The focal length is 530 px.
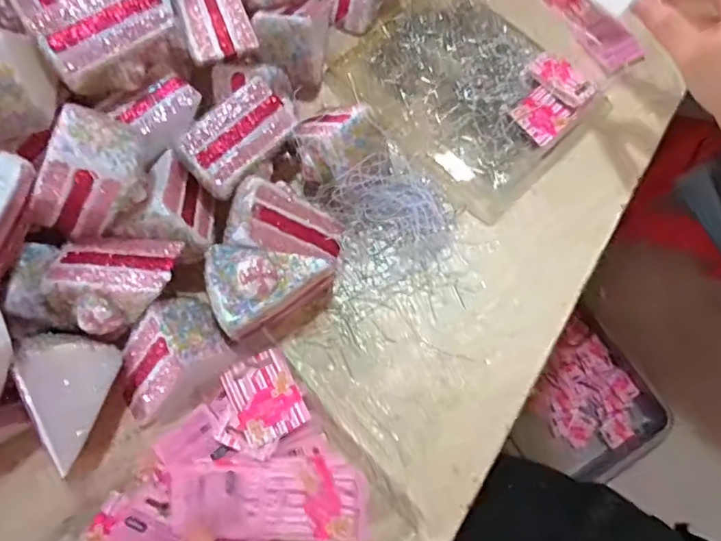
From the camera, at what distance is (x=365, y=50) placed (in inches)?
19.28

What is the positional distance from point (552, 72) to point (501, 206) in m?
0.13

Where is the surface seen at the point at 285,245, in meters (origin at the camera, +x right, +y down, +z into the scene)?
(-0.054, -0.018, 0.393)

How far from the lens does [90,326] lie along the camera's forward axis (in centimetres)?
35.7

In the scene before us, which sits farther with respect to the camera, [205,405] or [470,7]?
[470,7]

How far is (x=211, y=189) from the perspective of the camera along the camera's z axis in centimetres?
39.6

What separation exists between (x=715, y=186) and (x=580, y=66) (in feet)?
0.64

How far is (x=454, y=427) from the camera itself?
0.39m

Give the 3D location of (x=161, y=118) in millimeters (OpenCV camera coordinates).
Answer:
(-149, -114, 405)

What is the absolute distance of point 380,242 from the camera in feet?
1.41

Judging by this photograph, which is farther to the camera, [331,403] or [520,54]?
[520,54]

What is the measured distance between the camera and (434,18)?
1.635ft

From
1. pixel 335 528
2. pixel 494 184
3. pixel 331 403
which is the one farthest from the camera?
pixel 494 184

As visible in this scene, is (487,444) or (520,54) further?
(520,54)

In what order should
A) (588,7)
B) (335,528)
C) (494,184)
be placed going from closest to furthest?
(335,528) → (494,184) → (588,7)

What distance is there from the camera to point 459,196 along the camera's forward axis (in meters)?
0.45

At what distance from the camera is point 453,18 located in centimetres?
49.5

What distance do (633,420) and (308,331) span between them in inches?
33.96

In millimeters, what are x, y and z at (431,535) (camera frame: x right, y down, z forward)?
(49, 180, 362)

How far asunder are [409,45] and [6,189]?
0.35 metres

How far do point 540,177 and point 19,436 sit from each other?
440 mm

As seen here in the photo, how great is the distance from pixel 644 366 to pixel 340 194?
33.39 inches

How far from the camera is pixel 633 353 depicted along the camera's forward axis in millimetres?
1010
